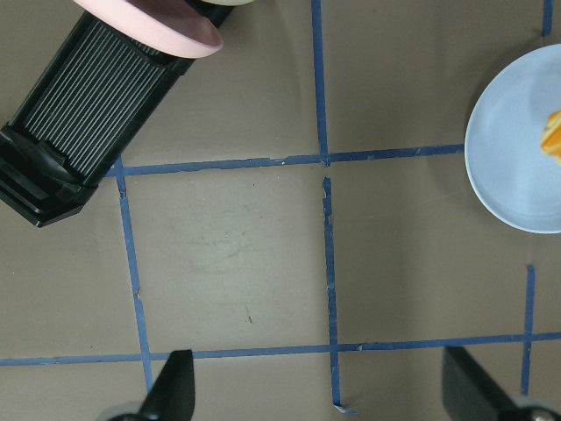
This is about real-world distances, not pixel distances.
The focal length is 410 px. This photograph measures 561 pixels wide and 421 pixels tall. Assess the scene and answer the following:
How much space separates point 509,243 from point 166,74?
43.6 cm

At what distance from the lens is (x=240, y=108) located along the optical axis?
0.46 metres

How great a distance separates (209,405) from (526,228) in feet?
1.45

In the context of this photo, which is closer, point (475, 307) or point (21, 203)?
point (21, 203)

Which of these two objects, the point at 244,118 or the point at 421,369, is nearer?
the point at 244,118

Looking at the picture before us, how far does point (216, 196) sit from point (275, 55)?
17.1cm

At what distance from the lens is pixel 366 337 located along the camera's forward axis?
1.665 feet

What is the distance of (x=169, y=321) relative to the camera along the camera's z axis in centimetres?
50.9

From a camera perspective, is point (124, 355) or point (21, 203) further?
point (124, 355)

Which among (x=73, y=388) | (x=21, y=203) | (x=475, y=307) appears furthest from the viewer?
(x=73, y=388)

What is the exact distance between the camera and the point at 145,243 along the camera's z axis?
19.25 inches

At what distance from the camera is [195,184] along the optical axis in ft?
1.55

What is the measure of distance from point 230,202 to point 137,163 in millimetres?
115

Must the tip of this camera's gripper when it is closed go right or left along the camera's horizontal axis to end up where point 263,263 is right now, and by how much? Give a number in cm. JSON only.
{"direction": "left", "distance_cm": 3.6}

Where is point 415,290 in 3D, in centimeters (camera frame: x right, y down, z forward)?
(16.1, 9.5, 49.4)

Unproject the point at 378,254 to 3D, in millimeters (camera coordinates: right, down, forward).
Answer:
(114, 51, 486)

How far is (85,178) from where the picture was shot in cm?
46.0

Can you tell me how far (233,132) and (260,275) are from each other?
0.17 m

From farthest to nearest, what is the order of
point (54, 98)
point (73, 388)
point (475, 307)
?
point (73, 388), point (475, 307), point (54, 98)

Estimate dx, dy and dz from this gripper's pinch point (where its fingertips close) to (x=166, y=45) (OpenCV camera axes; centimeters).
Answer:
(-9.9, -18.1, 14.0)

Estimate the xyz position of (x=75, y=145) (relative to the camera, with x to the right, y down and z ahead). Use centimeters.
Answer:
(-23.0, -7.5, 45.2)

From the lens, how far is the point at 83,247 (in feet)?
1.61

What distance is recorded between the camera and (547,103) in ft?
1.46

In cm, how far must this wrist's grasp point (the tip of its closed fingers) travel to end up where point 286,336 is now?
36.3

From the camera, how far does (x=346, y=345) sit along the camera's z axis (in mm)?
510

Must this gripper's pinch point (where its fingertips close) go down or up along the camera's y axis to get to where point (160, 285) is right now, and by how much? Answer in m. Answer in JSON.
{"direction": "down", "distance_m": 0.033}

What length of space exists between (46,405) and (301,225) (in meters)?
0.42
